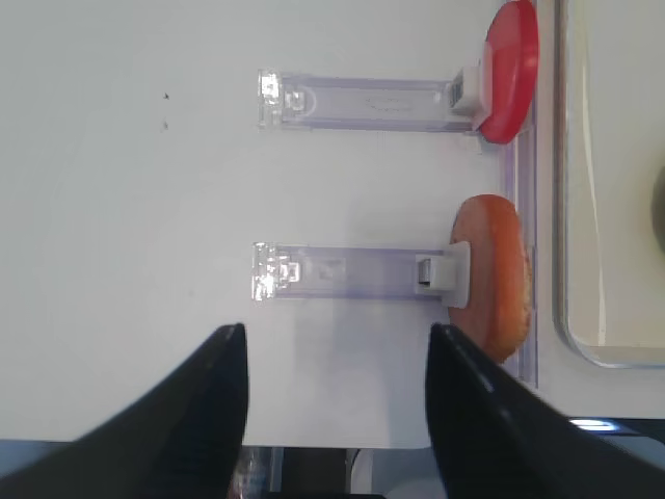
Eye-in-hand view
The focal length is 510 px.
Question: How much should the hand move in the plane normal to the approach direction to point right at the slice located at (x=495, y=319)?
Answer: 79 mm to the right, 63 mm down

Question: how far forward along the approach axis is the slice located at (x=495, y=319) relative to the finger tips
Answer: about 112 mm

